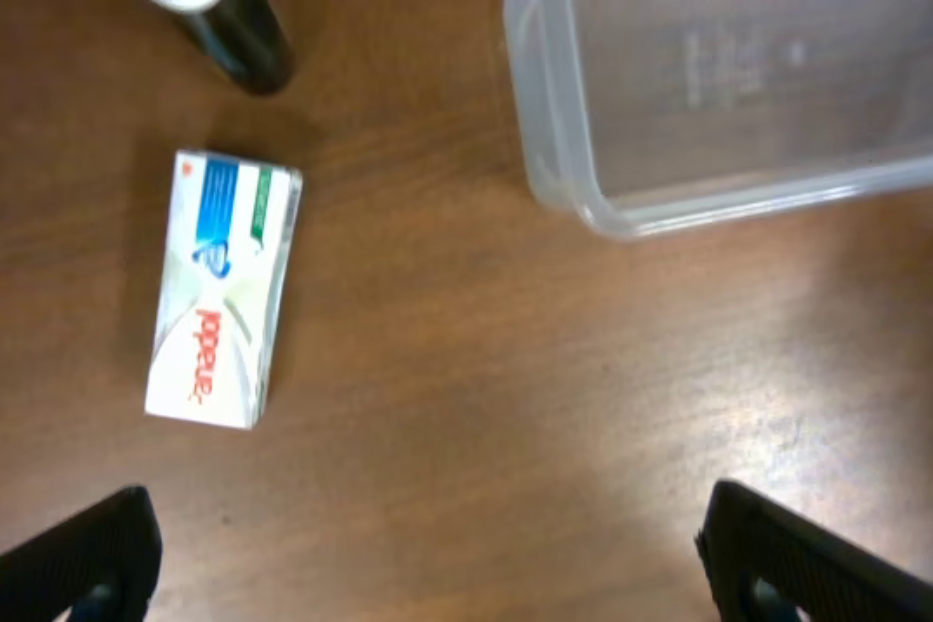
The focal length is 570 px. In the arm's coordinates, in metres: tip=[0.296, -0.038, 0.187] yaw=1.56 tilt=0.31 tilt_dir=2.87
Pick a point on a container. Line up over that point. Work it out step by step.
Container: at (725, 110)
Where the gripper would land: (401, 320)
Error right in the image ≈ 0.166 m
Error up in the image ≈ 0.110 m
Image right, in the arm's axes = (cos(yaw), sin(yaw)) = (cos(1.56), sin(1.56)) = (0.011, 1.000)
Image up, in the arm's axes = (-sin(yaw), cos(yaw)) = (-1.000, 0.011)
Move = error right × image right + error up × image up = 0.166 × (0.011, 1.000) + 0.110 × (-1.000, 0.011) = (-0.108, 0.167) m
Goal = tip + move = (0.296, -0.038) + (-0.108, 0.167) = (0.188, 0.129) m
Distance to move = √((-0.108)² + 0.167²) = 0.199 m
Already lined up (within 0.02 m)? 0.199 ≥ 0.02, so no
